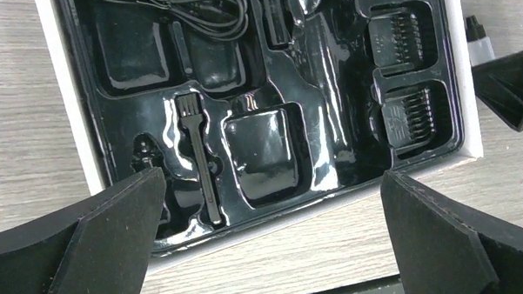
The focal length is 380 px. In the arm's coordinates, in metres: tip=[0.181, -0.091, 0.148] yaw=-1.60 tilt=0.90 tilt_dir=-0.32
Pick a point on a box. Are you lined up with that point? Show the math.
Box: pixel (67, 76)
Spot straight below the gripper: (223, 155)
Offset right in the image ≈ -0.083 m
Offset up in the image ≈ 0.045 m
Image right, in the arm's axes = (cos(yaw), sin(yaw)) = (cos(-1.60), sin(-1.60)) = (-0.029, -1.000)
Image up, in the arm's axes = (-sin(yaw), cos(yaw)) = (1.000, -0.029)
Move = offset right · image right + offset up · image up = -0.083 · (-0.029, -1.000) + 0.045 · (1.000, -0.029) = (0.047, 0.082) m
Goal = tip + move = (0.181, -0.091) + (0.047, 0.082) = (0.228, -0.009) m
Distance to move = √(0.047² + 0.082²) = 0.095 m
Lined up (within 0.02 m)? 0.095 ≥ 0.02, so no
